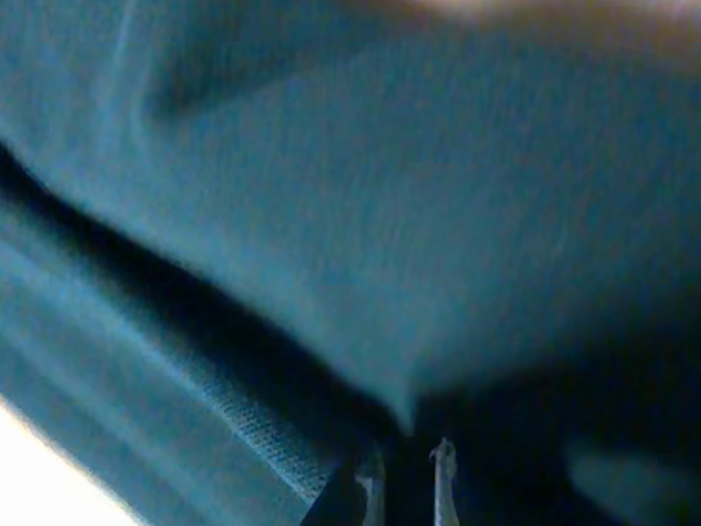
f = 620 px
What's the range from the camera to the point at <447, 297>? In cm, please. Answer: 9.3 cm.
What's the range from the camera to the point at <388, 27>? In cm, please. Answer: 9.3 cm.
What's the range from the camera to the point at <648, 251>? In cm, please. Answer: 7.7 cm.
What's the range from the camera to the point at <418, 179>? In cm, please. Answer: 9.2 cm.
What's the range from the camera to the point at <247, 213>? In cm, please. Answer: 11.2 cm.
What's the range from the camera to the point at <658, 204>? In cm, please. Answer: 7.5 cm.
